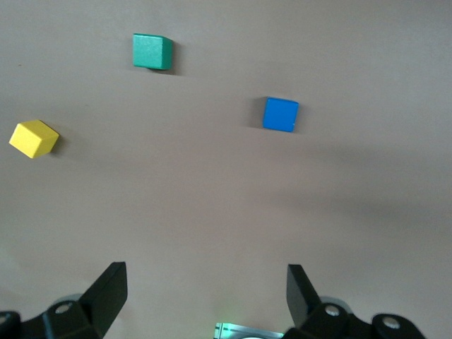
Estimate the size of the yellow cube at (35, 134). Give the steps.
Real size ≈ 6.6 cm
Edges: (23, 153), (43, 124)
Size in the image = √((43 - 23)² + (153 - 124)²) = 35 px
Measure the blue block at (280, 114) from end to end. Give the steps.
Real size ≈ 5.0 cm
Edges: (277, 130), (283, 99)
Size in the image = √((283 - 277)² + (130 - 99)²) = 32 px
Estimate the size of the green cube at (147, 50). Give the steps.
Real size ≈ 6.2 cm
Edges: (133, 49), (171, 53)
Size in the image = √((171 - 133)² + (53 - 49)²) = 38 px
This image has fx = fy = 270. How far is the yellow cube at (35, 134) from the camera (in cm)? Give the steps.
Distance = focal length · real size / size in the image = 270 · 6.6 / 35 = 50.9 cm
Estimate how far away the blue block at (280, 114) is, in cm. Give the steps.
Distance = focal length · real size / size in the image = 270 · 5.0 / 32 = 42.2 cm
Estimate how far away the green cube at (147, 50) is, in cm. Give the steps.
Distance = focal length · real size / size in the image = 270 · 6.2 / 38 = 44.1 cm
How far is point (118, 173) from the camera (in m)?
0.565
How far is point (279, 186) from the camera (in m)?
0.541
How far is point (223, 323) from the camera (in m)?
0.669
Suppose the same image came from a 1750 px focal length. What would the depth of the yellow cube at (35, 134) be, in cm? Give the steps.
Distance = focal length · real size / size in the image = 1750 · 6.6 / 35 = 330.0 cm
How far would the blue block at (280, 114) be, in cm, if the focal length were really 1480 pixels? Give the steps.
Distance = focal length · real size / size in the image = 1480 · 5.0 / 32 = 231.2 cm
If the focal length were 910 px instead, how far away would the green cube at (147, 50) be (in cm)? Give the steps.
Distance = focal length · real size / size in the image = 910 · 6.2 / 38 = 148.5 cm
